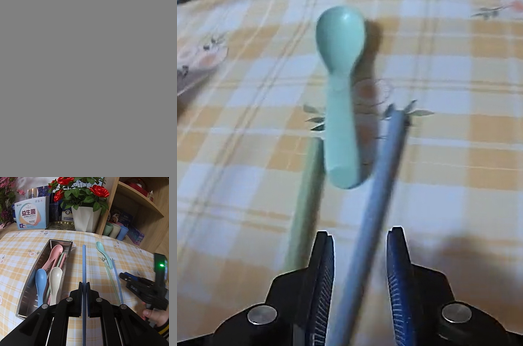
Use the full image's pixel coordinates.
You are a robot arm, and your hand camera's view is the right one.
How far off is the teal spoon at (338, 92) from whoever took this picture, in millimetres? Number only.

196

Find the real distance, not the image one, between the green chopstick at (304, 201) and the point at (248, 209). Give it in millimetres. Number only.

31

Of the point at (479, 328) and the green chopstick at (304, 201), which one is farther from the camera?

green chopstick at (304, 201)

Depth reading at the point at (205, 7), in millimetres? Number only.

374

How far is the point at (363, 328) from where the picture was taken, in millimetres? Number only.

137

